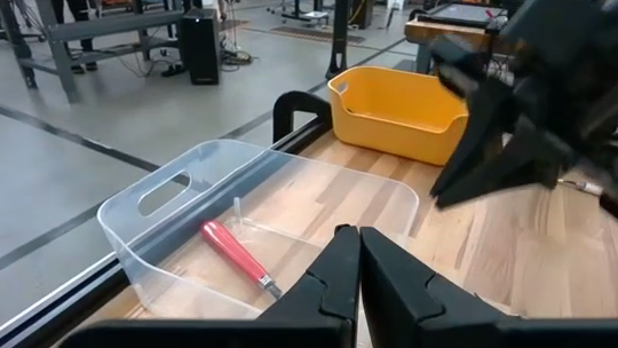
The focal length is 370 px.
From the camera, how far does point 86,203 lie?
1.829 meters

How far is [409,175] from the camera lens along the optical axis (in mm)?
455

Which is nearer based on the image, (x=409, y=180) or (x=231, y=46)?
(x=409, y=180)

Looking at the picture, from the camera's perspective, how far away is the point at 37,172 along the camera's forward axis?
6.772ft

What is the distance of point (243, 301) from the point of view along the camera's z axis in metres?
0.285

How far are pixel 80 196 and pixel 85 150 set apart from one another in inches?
20.60

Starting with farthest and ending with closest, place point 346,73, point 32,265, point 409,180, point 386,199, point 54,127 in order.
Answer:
point 54,127, point 32,265, point 346,73, point 409,180, point 386,199

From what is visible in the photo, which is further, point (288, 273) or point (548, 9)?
point (288, 273)

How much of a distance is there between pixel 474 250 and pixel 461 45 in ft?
0.614

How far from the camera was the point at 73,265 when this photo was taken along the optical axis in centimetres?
146.9

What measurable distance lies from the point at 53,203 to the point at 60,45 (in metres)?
1.664

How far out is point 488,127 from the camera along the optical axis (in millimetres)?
240

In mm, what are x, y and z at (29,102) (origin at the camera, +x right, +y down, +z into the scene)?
(-2131, -546, 2923)

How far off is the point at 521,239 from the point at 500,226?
0.024m

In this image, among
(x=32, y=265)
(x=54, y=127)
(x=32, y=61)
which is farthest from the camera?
(x=32, y=61)

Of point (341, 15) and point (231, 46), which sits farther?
point (231, 46)

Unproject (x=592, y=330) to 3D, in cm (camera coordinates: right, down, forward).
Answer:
(2.7, 1.5, 3.3)

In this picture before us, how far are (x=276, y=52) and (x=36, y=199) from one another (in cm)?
317.6

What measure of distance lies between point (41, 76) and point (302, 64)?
244.0 centimetres

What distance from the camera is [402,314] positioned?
0.065 meters

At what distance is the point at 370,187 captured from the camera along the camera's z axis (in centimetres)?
43.2

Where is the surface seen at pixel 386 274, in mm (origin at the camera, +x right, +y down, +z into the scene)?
(16, 20, 74)

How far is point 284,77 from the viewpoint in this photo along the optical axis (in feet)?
11.965
